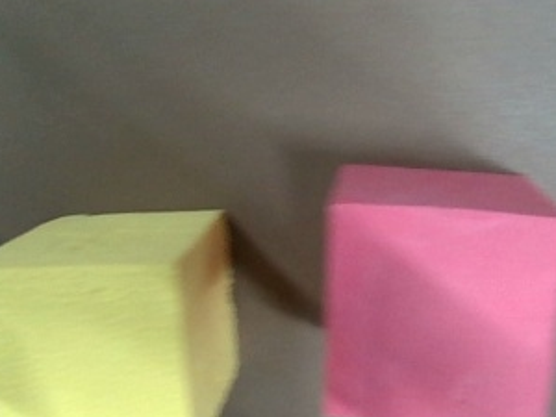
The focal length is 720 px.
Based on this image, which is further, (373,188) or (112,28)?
(112,28)

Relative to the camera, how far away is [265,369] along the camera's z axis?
25.4cm

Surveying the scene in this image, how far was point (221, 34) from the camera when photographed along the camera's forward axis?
0.228 meters

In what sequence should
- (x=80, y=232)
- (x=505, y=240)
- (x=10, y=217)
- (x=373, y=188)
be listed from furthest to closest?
(x=10, y=217) > (x=80, y=232) > (x=373, y=188) > (x=505, y=240)

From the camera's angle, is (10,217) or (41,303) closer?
(41,303)

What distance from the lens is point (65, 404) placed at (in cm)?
19.6

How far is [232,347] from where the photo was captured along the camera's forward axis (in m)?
0.245

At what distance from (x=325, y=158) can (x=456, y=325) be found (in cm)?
7.6

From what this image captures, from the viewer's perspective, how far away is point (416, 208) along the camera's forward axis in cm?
17.5

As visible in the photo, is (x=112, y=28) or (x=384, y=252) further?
(x=112, y=28)

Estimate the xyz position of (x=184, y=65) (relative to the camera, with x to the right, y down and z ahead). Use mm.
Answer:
(-29, -45, 232)

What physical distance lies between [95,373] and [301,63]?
11.1 cm

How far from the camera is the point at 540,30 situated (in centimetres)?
21.4

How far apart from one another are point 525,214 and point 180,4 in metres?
0.123

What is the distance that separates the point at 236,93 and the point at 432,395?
0.365 ft

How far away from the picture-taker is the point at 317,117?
0.753 ft

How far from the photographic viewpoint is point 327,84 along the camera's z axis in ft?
0.743

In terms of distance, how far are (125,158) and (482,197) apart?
118mm

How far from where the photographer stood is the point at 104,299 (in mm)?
187

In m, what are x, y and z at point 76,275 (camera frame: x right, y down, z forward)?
(-0.052, 0.017, 0.187)

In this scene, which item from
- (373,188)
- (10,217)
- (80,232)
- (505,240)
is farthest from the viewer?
(10,217)

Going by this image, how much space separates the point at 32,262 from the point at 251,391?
0.324 feet

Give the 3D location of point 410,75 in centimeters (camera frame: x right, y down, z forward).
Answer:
(4.1, -4.1, 22.2)
